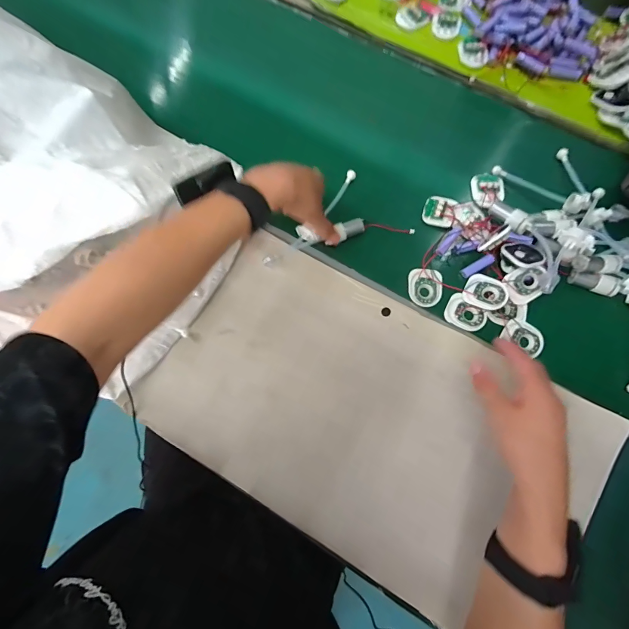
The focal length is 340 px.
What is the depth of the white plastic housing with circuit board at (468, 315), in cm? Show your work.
Edge pixels: (448, 301), (482, 327)
Actual size: about 6.3 cm
Size in the image = sqrt((482 - 448)^2 + (327 - 301)^2) = 43 px
Depth = focal length * actual size / size in the image = 340 * 6.3 / 43 = 49.8 cm
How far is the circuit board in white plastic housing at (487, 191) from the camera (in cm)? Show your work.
Edge pixels: (487, 173), (487, 209)
Actual size: about 5.6 cm
Size in the image = 209 - 173 = 36 px
Depth = focal length * actual size / size in the image = 340 * 5.6 / 36 = 52.9 cm
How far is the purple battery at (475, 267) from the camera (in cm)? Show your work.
Edge pixels: (461, 276), (494, 256)
Actual size: about 5.8 cm
Size in the image = sqrt((494 - 461)^2 + (276 - 256)^2) = 39 px
Depth = focal length * actual size / size in the image = 340 * 5.8 / 39 = 50.6 cm
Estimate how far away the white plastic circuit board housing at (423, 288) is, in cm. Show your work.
Edge pixels: (424, 268), (424, 308)
Actual size: about 5.9 cm
Size in the image = 308 - 268 = 40 px
Depth = focal length * actual size / size in the image = 340 * 5.9 / 40 = 50.2 cm
